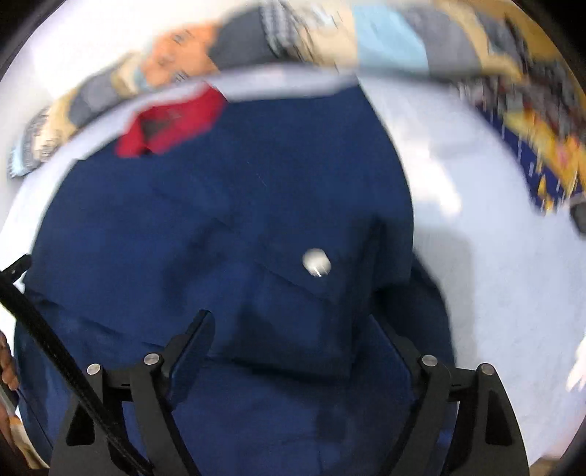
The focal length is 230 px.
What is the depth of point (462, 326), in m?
0.121
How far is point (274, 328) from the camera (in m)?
0.129
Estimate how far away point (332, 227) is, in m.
0.147
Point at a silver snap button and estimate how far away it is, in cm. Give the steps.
Location: (316, 261)
Opposite edges: (308, 249), (324, 275)
Apparent size = sqrt((324 - 308)^2 + (275 - 249)^2) = 31 px
True size: about 1.9 cm
Distance = focal length * true size / apparent size = 230 * 1.9 / 31 = 14.1 cm
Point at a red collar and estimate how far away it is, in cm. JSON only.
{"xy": [172, 124], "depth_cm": 24.7}
